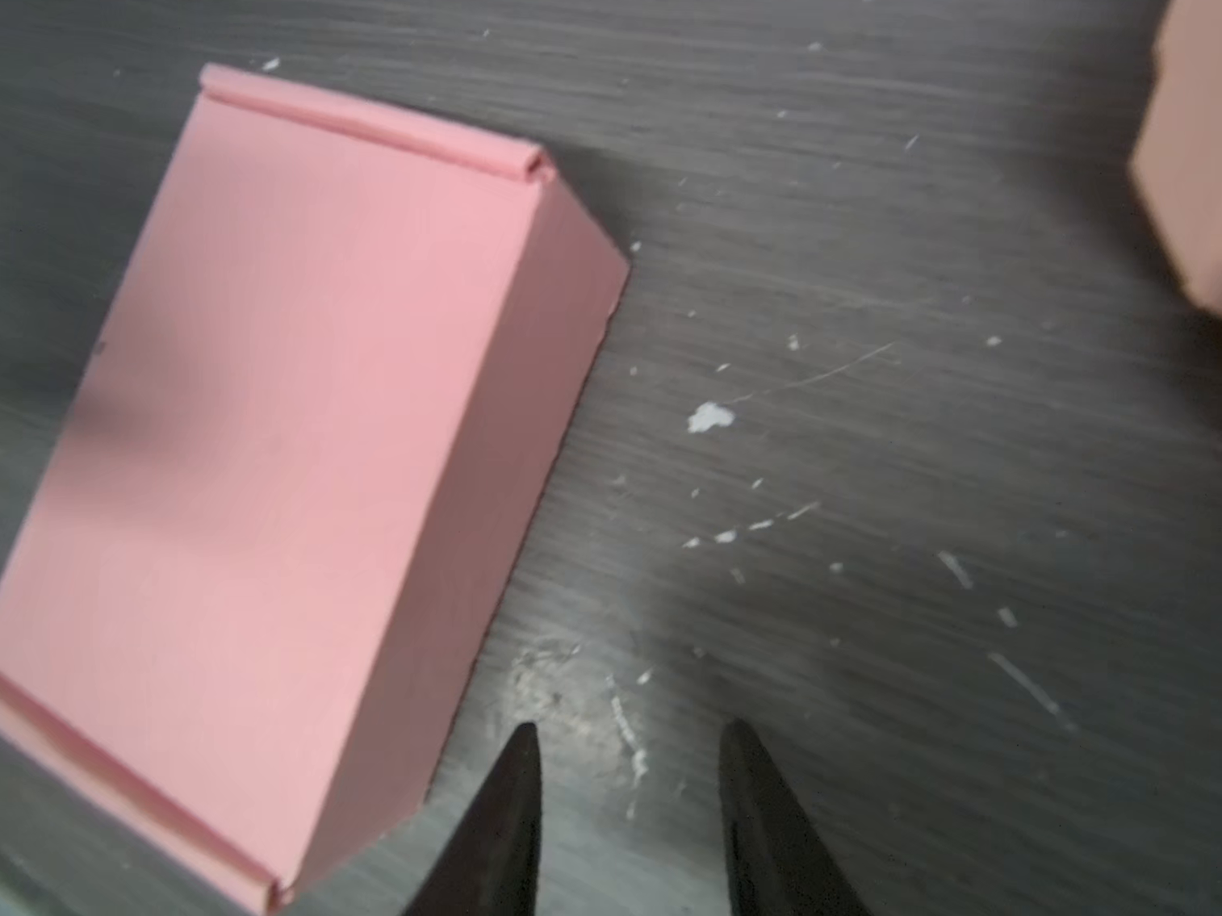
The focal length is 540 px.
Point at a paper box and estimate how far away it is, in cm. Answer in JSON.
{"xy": [288, 496], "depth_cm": 11.6}
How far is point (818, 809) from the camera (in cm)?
12.3
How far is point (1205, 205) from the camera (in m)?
0.099
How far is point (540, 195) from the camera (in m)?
0.113
